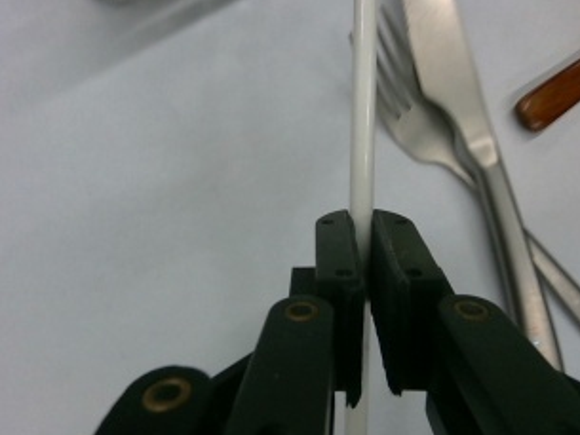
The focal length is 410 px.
[request] Estimate depth: the spot at <52, 418>.
A: 29 mm B: 52 mm C: 93 mm D: 166 mm
[reply] D
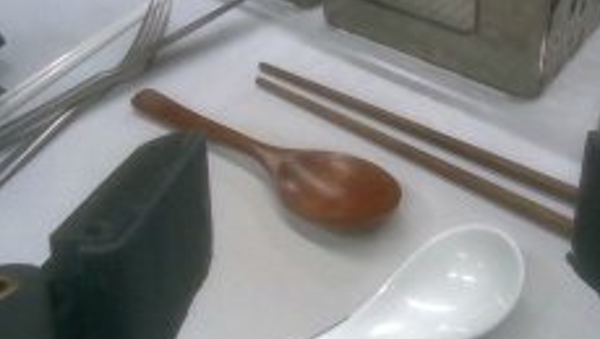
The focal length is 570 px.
[request] Estimate depth: the spot at <283, 100>.
A: 325 mm B: 689 mm C: 154 mm
[reply] A
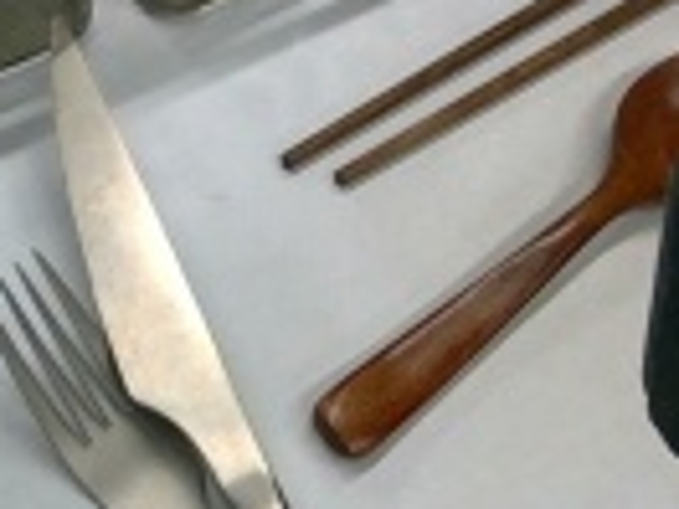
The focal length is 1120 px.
[request] Estimate depth: the spot at <244, 372>.
A: 133 mm B: 37 mm C: 70 mm D: 254 mm
[reply] D
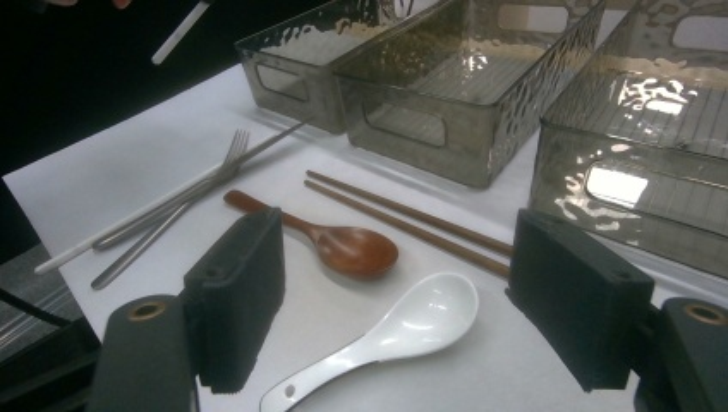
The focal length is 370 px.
[request] Estimate depth: the spot at <533, 19>.
A: 242 mm B: 434 mm C: 75 mm D: 134 mm
[reply] B
